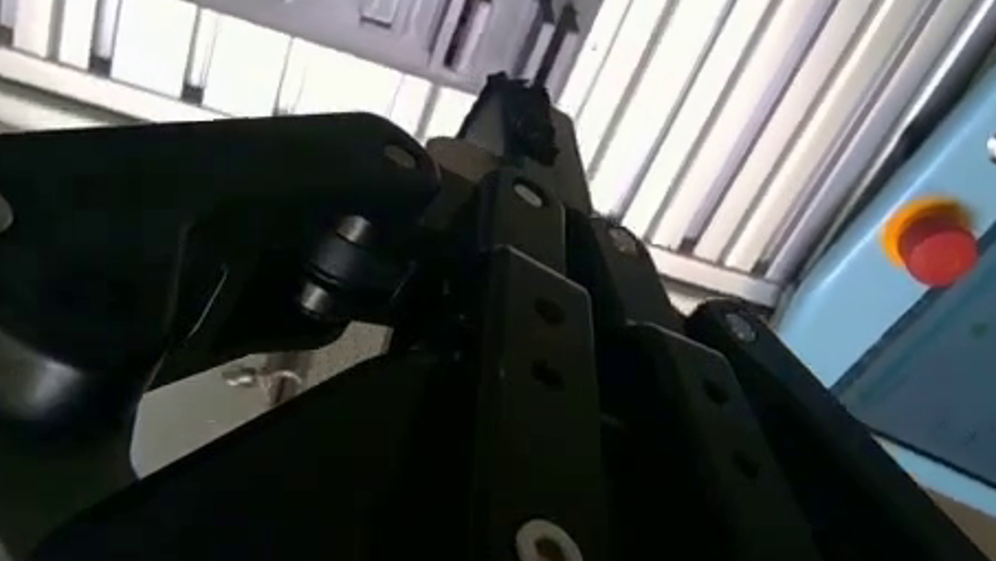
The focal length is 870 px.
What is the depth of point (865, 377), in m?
0.419
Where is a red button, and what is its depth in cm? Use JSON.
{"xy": [937, 245], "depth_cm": 35.6}
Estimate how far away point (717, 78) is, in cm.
37.3
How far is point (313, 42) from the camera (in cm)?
35.6
